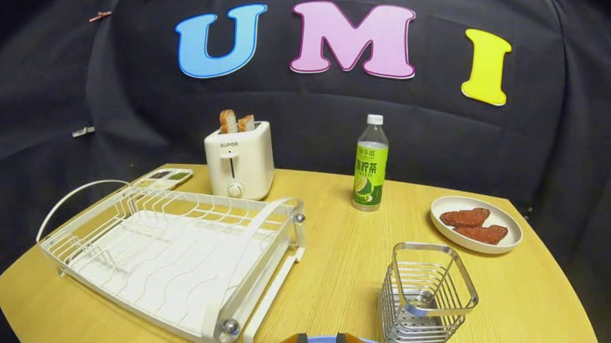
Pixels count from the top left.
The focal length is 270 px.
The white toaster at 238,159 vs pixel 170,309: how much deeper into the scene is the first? The white toaster at 238,159 is farther by 253 mm.
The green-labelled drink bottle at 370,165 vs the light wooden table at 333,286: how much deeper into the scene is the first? The green-labelled drink bottle at 370,165 is farther by 169 mm.
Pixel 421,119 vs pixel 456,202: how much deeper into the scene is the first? Pixel 421,119 is farther by 186 mm.
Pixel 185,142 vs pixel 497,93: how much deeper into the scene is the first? Pixel 185,142 is farther by 232 mm.
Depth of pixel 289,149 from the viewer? About 802 mm.
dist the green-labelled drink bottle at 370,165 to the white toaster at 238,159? Roughly 251 mm.
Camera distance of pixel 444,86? I'd say 659 mm.
